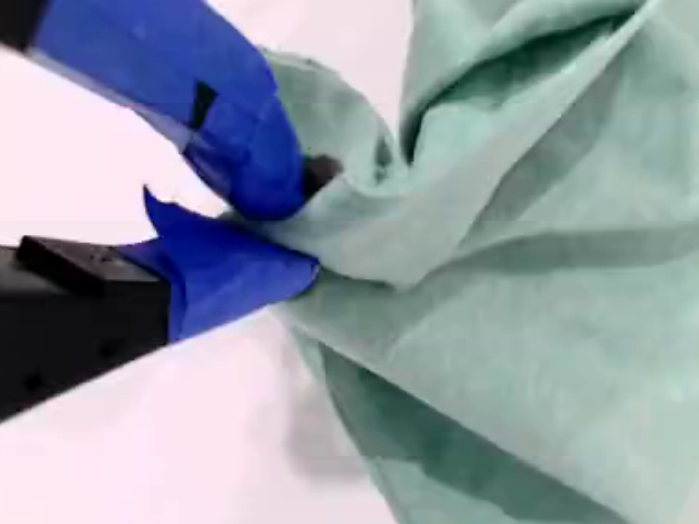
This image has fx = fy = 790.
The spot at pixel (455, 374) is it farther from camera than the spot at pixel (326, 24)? No
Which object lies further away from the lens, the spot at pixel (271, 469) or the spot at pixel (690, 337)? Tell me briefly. My answer is the spot at pixel (271, 469).
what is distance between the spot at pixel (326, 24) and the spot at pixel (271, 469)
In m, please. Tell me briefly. The distance is about 0.201 metres.
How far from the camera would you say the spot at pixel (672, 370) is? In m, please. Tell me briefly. Maybe 0.163 metres.
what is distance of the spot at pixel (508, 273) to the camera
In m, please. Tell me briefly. The depth is 0.181 metres.
